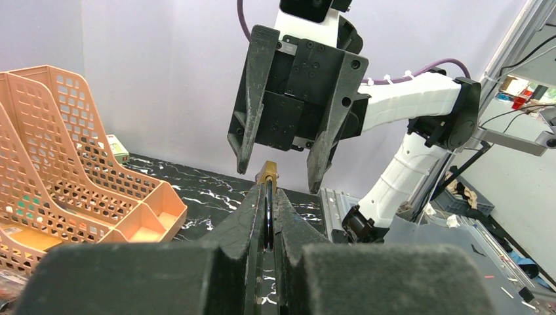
Depth estimate for the spot at (x=291, y=136), please. Roughly is fine. Spell it out.
two hundred sixty-seven millimetres

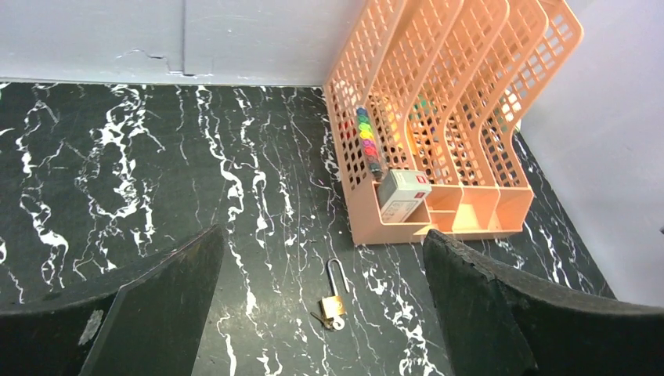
Depth estimate for the spot at (x=272, y=174), please. Roughly is fine. Spell it out.
five hundred twenty-eight millimetres

